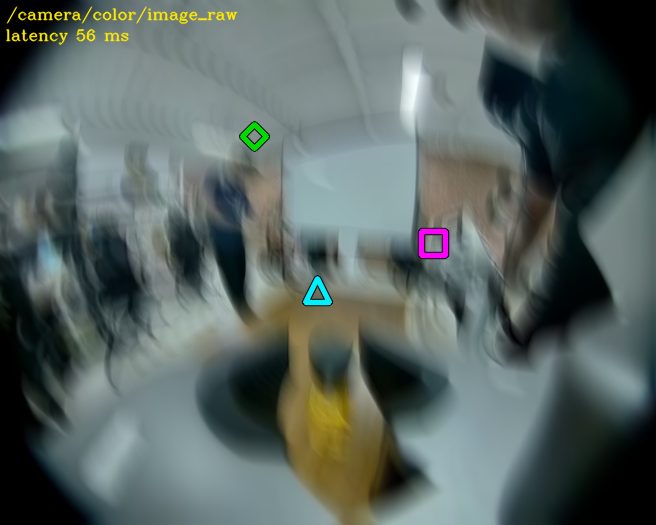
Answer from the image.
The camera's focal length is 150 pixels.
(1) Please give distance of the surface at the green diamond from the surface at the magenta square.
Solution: Approximately 4.24m.
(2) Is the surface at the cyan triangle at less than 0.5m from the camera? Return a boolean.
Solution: False
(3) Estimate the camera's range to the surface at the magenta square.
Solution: Approximately 0.22m.
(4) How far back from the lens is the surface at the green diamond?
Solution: Approximately 2.80m.
